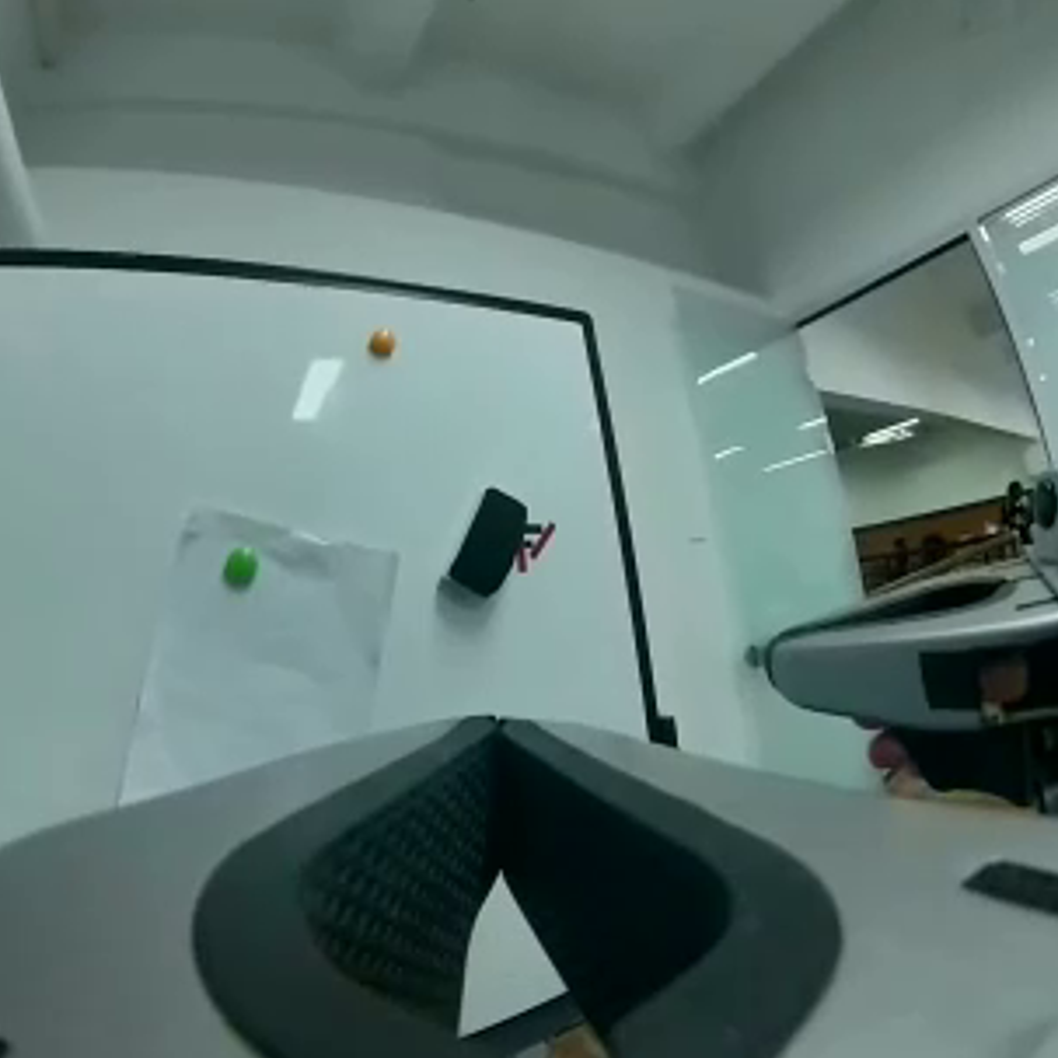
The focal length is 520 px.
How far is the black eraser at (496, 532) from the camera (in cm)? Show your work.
Physical size ≈ 11.4 cm
Endpoints: (469, 592), (513, 496)
Size in pixels = √((513 − 469)² + (592 − 496)²) = 106 px
Distance from the camera = focal length × physical size / size in pixels = 520 × 11.4 / 106 = 55.9 cm
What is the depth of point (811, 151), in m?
2.07
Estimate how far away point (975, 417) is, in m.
1.95
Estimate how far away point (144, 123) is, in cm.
128.1
